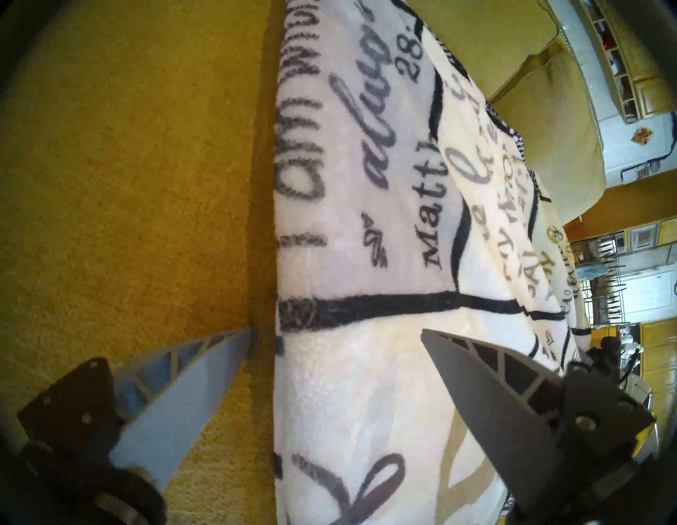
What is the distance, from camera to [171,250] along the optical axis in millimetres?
99

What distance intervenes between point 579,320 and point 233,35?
0.618 metres

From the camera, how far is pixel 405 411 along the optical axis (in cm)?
12.9

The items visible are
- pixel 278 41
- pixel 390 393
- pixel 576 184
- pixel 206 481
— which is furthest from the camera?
pixel 576 184

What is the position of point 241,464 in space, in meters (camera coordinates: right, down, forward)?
(-0.043, 0.088, 0.100)

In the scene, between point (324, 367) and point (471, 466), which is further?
point (471, 466)

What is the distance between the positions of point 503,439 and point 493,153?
1.070 feet

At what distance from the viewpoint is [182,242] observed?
0.334 feet

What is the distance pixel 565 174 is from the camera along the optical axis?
0.597 meters

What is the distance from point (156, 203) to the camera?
98 millimetres

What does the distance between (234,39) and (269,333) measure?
170 millimetres

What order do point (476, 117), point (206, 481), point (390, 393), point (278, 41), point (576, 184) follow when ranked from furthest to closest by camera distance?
point (576, 184) > point (476, 117) > point (278, 41) > point (390, 393) > point (206, 481)

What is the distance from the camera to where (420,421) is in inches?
5.36

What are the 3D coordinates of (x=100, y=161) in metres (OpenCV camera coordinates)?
(-0.097, -0.042, 0.086)

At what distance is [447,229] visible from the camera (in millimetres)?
173

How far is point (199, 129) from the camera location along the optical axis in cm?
11.3

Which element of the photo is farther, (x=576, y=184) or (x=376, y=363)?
(x=576, y=184)

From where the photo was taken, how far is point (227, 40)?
12.8 centimetres

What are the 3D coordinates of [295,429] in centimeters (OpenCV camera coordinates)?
(-1.6, 6.2, 9.1)

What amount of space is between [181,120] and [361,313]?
12.4cm

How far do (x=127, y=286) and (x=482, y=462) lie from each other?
0.843 ft

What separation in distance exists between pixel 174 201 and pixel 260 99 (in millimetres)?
78

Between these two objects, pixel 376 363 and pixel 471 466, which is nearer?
pixel 376 363
